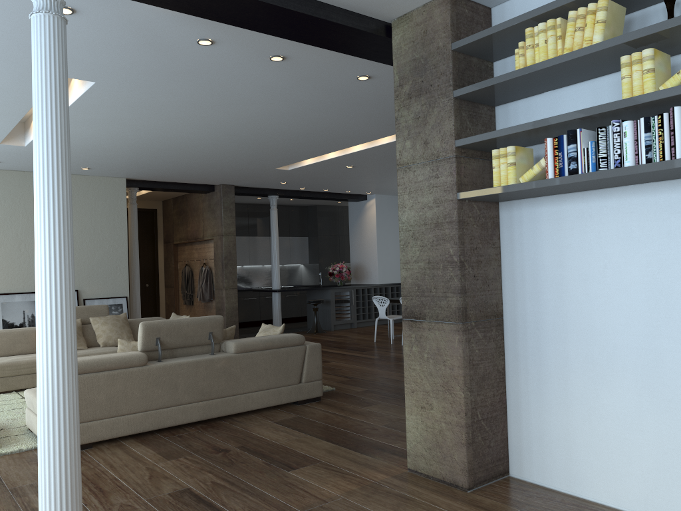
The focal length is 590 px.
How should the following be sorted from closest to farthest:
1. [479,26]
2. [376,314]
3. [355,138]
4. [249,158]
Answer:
[479,26]
[355,138]
[249,158]
[376,314]

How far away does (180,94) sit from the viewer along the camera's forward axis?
5436mm

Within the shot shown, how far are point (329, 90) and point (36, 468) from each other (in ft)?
12.8

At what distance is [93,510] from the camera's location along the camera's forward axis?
3426mm

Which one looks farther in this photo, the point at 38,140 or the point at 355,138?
the point at 355,138

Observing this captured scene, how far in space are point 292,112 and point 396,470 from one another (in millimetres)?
3806

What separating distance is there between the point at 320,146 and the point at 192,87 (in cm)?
295

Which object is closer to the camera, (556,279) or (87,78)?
(556,279)

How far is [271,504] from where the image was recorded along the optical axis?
343cm

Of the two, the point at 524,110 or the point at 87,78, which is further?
the point at 87,78

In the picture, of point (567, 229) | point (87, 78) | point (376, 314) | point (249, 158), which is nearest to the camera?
point (567, 229)

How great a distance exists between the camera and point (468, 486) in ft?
11.5

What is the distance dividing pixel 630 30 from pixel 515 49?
2.20ft

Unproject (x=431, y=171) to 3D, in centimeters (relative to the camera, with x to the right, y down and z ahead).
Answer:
(57, -52, 368)

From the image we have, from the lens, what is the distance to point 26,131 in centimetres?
726

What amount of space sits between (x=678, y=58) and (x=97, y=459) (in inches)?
178

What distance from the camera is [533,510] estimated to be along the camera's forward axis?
322cm

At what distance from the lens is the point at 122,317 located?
8.28 meters

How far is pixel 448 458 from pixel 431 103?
2.19 meters

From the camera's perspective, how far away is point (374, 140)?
7.67 m

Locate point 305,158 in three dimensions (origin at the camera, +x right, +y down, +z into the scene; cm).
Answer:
(-52, -145, 876)

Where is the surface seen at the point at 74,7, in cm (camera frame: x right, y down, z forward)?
(-162, -151, 360)

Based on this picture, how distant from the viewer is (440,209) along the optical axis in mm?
3630
